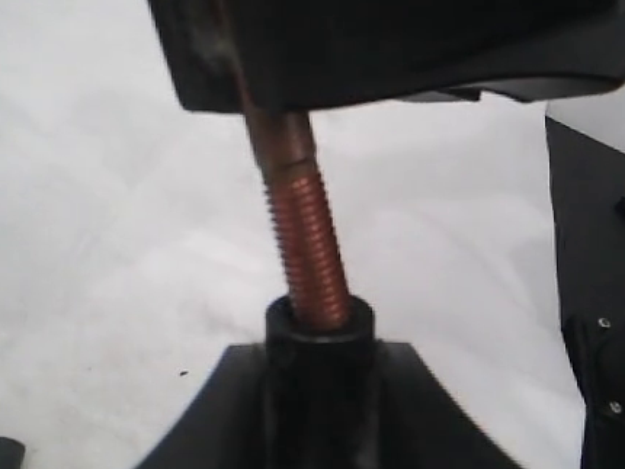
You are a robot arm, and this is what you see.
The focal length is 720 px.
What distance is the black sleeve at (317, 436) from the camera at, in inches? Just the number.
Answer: 4.1
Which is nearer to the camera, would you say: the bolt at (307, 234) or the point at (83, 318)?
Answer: bolt at (307, 234)
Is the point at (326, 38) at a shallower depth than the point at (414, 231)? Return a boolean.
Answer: true
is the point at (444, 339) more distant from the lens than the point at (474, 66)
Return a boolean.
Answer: true
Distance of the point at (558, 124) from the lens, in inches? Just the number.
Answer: 27.1
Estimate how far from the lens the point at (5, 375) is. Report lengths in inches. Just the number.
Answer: 13.0
